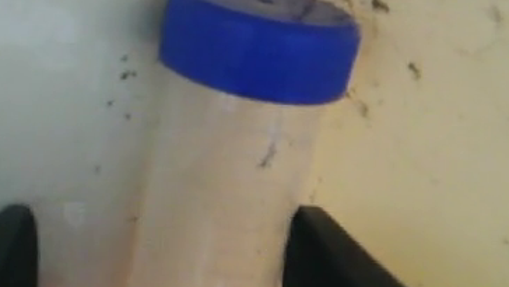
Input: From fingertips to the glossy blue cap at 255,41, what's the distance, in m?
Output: 0.041
